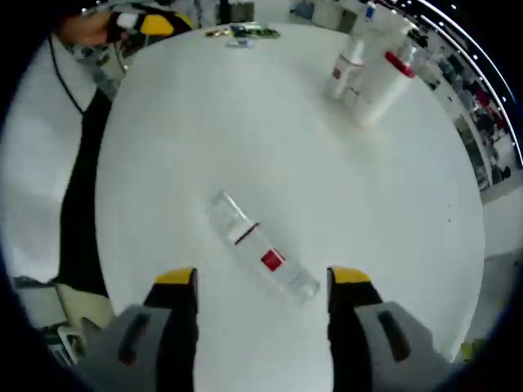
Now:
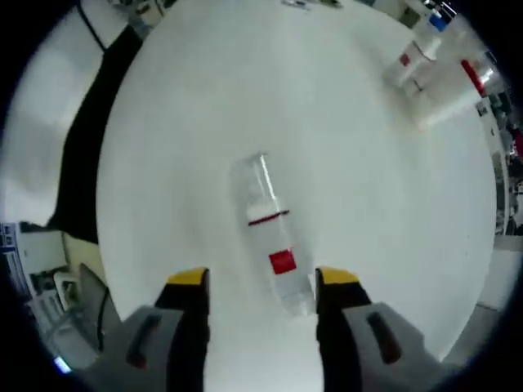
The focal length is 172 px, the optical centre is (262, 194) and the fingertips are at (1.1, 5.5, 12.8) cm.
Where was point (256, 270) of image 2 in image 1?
[250, 276]
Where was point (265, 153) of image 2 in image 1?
[231, 188]
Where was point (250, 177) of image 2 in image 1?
[221, 212]
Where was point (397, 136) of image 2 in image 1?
[343, 142]
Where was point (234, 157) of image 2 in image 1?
[207, 192]
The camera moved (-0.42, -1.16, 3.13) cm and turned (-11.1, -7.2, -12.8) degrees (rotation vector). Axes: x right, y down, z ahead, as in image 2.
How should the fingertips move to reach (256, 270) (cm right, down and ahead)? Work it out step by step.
In image 1: (250, 276)
Lens distortion: too large to triangulate
Depth by eye: about 12.8 cm
Right of the camera: about -0.5 cm
Down from the camera: about 6.1 cm
Offset = (right, down, depth) - fingertips = (-0.5, 6.1, 12.8) - (1.1, 5.5, 12.8) = (-1.6, 0.6, 0.0) cm
Would the fingertips close on that exact spot? yes
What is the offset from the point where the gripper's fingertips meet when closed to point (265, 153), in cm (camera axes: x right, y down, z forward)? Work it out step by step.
In image 1: (231, 188)
Lens distortion: small
Corrected for the turn = (231, 188) rotated by (11.1, 7.2, 12.8) degrees = (258, 150)
Shift in x = 258 - 265 = -7 px, too small to triangulate
Depth by eye: about 13.6 cm
Right of the camera = (x - centre x) * depth / focal length = (265 - 262) * 13.6 / 172 = 0.2 cm
Down from the camera = (y - centre y) * depth / focal length = (153 - 194) * 13.6 / 172 = -3.2 cm
Offset = (right, down, depth) - fingertips = (0.2, -3.2, 13.6) - (1.1, 5.5, 12.8) = (-0.9, -8.7, 0.8) cm
Would the fingertips close on that exact spot? no
